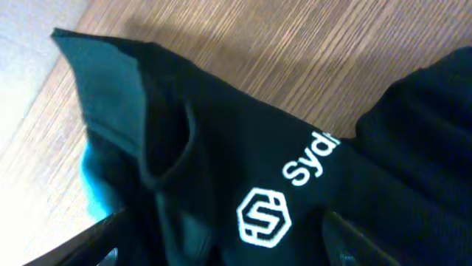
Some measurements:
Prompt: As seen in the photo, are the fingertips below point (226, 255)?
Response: No.

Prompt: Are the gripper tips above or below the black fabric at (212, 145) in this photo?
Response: In the photo, the gripper tips are below the black fabric at (212, 145).

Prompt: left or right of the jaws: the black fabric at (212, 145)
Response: Left, I think.

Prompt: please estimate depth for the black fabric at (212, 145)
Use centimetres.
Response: I'd say 12 cm.

